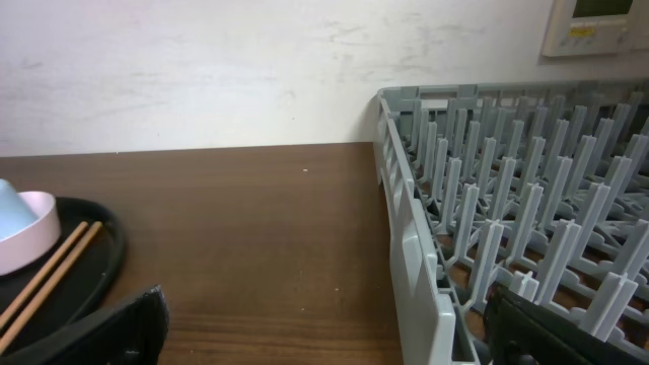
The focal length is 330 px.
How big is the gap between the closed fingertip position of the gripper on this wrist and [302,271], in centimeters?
24.8

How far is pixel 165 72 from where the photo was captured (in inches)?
22.31

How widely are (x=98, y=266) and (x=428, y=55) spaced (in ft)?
1.787

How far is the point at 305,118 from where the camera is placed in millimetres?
595

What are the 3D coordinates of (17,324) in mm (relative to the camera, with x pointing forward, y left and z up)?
(291, 271, -128)

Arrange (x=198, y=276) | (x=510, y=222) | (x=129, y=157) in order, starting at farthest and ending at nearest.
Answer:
(x=129, y=157) > (x=510, y=222) > (x=198, y=276)

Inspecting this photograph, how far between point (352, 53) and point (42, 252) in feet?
1.631

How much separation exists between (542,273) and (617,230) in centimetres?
15.5

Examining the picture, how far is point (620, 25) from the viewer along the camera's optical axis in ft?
1.634

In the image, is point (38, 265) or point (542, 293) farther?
point (38, 265)

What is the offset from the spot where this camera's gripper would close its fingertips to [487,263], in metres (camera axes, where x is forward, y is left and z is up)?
(0.164, -0.131, -0.030)

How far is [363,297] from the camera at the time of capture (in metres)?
0.301

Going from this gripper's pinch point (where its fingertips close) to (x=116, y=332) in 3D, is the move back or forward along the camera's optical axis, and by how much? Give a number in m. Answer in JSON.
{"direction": "back", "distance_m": 0.022}

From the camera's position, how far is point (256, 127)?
608 mm

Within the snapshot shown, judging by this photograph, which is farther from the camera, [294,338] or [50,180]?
[50,180]

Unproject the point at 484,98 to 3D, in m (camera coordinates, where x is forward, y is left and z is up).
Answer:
(0.543, -0.270, 0.137)

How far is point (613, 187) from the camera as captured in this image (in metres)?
0.383

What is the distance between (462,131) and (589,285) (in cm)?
30.1

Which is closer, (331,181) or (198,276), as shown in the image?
(198,276)

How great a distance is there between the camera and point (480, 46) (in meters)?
0.525

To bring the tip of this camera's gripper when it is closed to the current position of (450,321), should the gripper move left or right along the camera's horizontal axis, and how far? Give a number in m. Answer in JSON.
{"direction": "right", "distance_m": 0.068}

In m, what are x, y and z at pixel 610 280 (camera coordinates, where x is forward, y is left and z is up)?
(0.197, -0.175, -0.060)

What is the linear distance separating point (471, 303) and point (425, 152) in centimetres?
25.2

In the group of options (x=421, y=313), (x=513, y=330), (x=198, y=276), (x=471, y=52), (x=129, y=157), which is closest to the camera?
(x=513, y=330)

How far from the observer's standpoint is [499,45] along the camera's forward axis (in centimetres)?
52.4

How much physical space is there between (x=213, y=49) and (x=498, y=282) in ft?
1.718

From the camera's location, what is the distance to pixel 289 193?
0.469m
